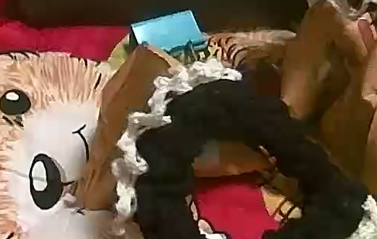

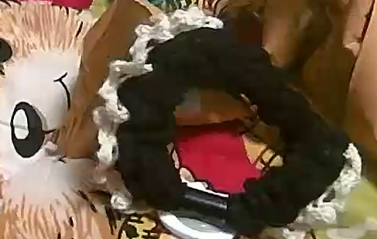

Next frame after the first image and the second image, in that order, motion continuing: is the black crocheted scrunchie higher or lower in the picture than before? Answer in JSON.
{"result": "higher"}
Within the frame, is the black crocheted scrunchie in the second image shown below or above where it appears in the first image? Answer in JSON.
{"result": "above"}
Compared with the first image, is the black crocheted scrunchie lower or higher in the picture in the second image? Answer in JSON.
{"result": "higher"}
